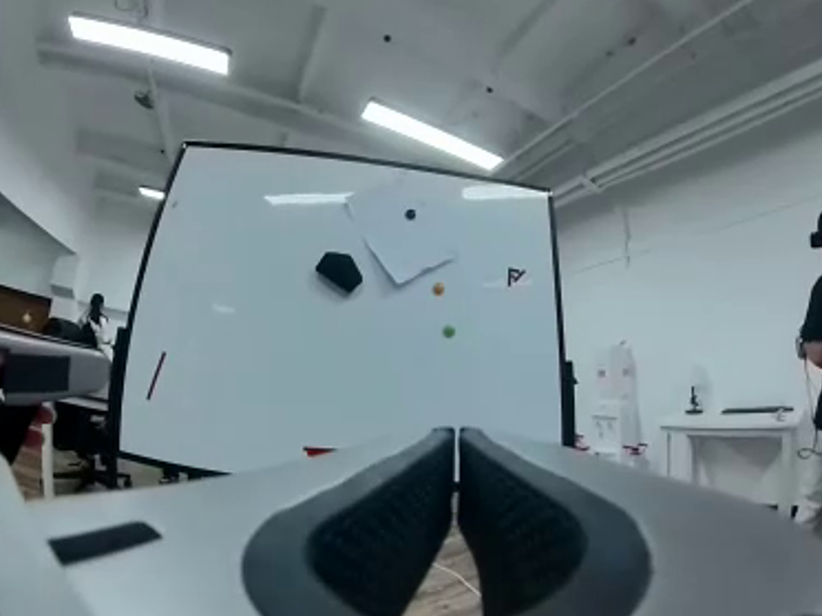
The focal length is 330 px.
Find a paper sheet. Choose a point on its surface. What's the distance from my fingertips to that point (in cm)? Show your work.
Where the fingertips would meet: pixel (432, 421), depth: about 10.7 cm
Paper sheet: pixel (412, 248), depth: about 92.9 cm
Ahead = object depth - fingertip depth = 92.9 - 10.7 = 82.2 cm
Right of the fingertips: about -10.8 cm
Down from the fingertips: about -9.7 cm
Straight-line distance = sqrt(ahead^2 + right^2 + down^2) = sqrt(82.2^2 + (-10.8)^2 + (-9.7)^2) = 83.5 cm
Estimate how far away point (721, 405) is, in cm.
202.3
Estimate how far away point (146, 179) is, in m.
3.447
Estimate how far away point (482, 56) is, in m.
2.791
